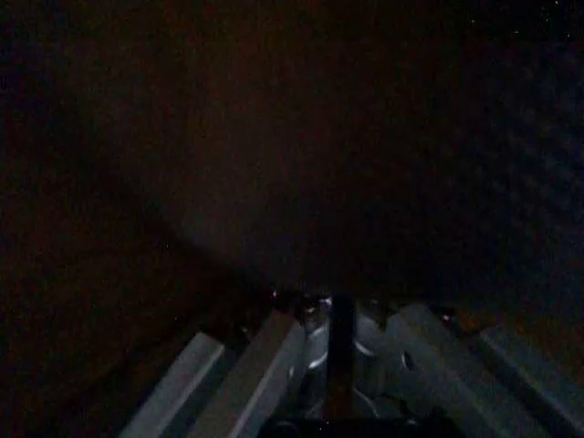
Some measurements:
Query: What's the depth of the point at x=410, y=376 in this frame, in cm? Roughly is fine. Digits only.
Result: 7
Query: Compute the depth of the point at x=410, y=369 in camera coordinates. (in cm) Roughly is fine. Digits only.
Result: 7
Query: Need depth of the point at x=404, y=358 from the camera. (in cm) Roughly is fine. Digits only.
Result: 7
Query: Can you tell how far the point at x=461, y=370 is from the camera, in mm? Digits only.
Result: 59
